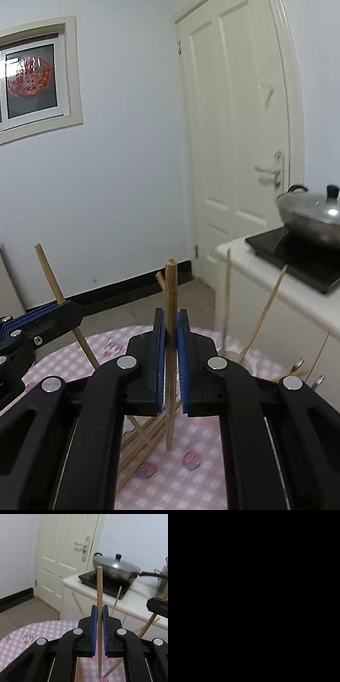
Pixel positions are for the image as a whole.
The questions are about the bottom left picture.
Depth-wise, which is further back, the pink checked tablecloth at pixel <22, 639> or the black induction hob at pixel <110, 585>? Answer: Probably the black induction hob.
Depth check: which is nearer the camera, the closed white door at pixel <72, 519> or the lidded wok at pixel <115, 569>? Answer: The lidded wok is closest.
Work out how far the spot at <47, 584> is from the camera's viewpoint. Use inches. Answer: I'd say 61.4 inches.
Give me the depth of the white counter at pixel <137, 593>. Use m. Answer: Somewhere near 0.699 metres.
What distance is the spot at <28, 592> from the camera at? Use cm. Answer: 174.9 centimetres, roughly.
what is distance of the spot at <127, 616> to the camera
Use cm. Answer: The camera is 53.3 centimetres from the spot at <127, 616>.
